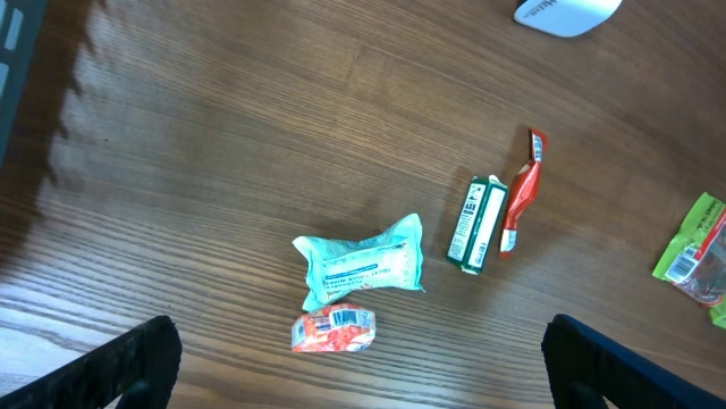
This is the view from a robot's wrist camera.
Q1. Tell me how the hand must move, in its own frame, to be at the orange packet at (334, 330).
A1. 2.7 centimetres to the left / 17.2 centimetres down / 17.5 centimetres forward

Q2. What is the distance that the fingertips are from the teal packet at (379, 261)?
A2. 24.2 centimetres

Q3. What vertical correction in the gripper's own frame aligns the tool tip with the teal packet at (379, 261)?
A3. 12.2 centimetres down

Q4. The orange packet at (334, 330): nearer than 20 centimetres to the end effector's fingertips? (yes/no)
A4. no

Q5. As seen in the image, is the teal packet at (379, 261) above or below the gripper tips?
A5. above

